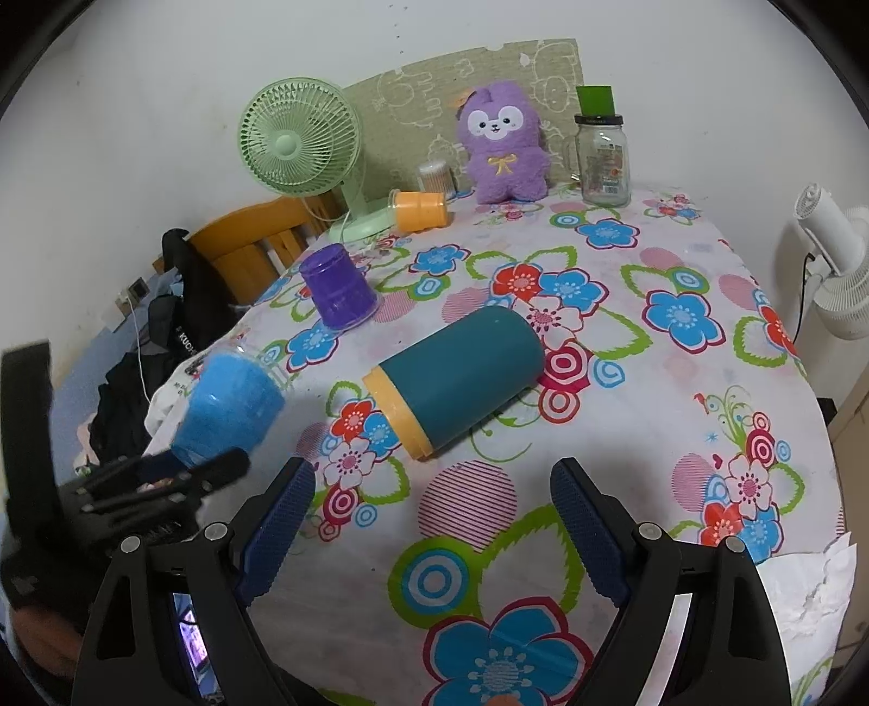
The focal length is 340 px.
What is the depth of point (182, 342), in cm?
81.4
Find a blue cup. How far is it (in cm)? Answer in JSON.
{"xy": [237, 403], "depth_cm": 19.2}
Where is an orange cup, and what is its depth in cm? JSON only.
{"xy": [417, 209], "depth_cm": 45.0}
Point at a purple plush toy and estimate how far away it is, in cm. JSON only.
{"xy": [499, 126], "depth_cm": 41.2}
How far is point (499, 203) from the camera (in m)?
0.495
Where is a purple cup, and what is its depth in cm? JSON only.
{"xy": [345, 300], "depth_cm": 32.6}
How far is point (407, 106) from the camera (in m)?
0.484
